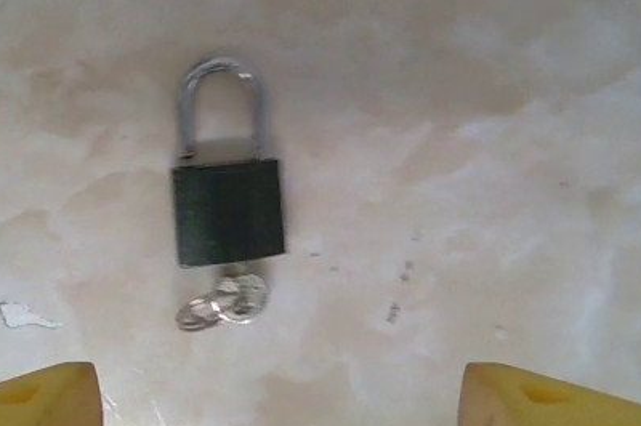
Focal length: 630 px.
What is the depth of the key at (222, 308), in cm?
19.5
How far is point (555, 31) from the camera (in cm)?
21.1
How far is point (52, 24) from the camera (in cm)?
17.7
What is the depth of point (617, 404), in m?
0.076
